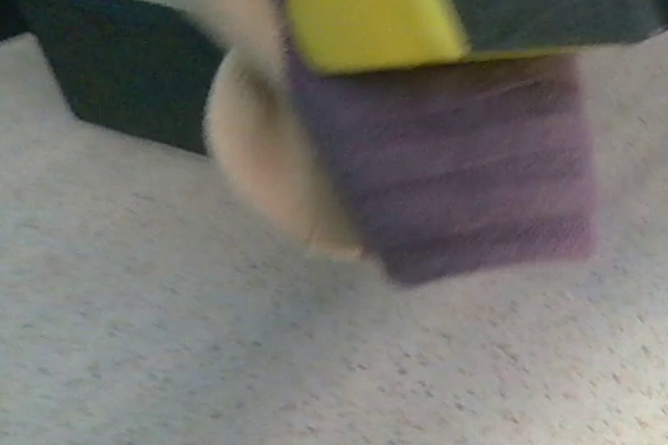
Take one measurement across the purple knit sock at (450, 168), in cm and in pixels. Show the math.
Physical span: about 5.9 cm
Opposite edges: (325, 164), (593, 174)
Apparent span = sqrt((593 - 325)^2 + (174 - 164)^2) = 268 px
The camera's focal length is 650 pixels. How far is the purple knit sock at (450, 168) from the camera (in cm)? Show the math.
Distance from the camera = focal length * physical span / apparent span = 650 * 5.9 / 268 = 14.3 cm
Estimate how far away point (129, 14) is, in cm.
36.3
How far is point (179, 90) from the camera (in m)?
0.394
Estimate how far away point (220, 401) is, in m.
0.315
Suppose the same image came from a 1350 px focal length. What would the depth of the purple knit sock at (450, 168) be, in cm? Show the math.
Distance from the camera = focal length * physical span / apparent span = 1350 * 5.9 / 268 = 29.7 cm
